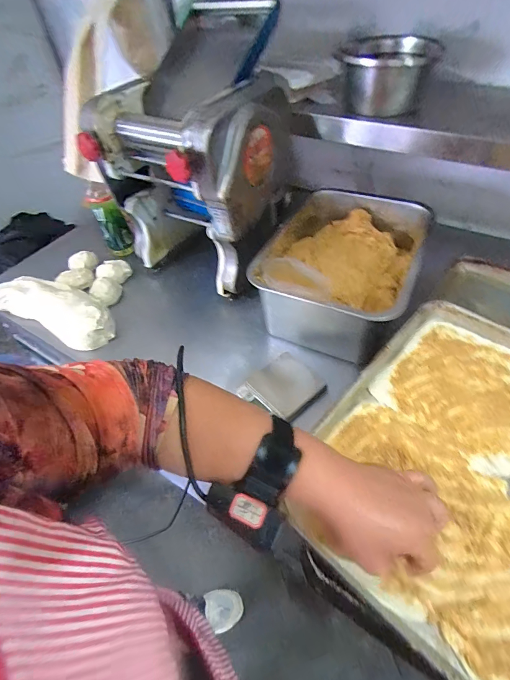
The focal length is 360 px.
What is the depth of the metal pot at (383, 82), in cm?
66.2
